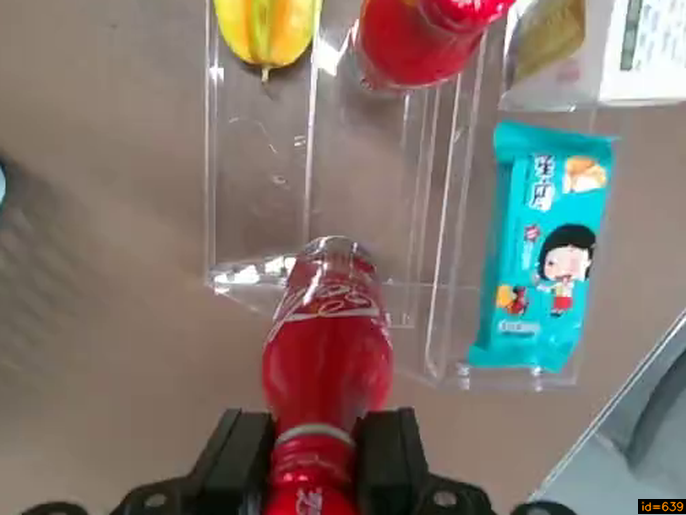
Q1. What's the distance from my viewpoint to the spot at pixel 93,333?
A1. about 17.1 inches

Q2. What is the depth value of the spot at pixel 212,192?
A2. about 16.3 inches

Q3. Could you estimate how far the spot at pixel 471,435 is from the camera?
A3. about 18.9 inches

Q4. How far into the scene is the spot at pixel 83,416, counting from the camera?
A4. about 17.8 inches

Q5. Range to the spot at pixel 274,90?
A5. about 15.7 inches

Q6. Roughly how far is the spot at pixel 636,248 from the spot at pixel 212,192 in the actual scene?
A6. about 14.1 inches

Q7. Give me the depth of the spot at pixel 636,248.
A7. about 17.7 inches

